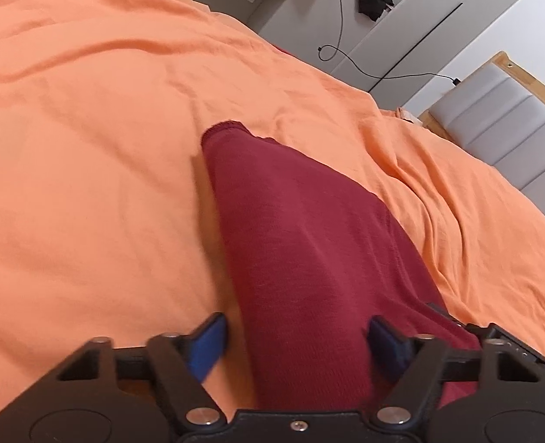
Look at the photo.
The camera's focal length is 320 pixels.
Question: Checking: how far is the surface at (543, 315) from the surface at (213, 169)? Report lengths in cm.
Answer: 57.3 cm

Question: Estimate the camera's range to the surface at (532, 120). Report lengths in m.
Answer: 0.950 m

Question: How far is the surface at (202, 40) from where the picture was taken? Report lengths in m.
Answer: 0.351 m

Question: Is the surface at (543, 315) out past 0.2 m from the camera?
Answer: yes

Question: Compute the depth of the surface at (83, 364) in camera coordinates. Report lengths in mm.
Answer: 80 mm

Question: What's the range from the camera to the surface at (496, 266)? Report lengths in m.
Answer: 0.453 m

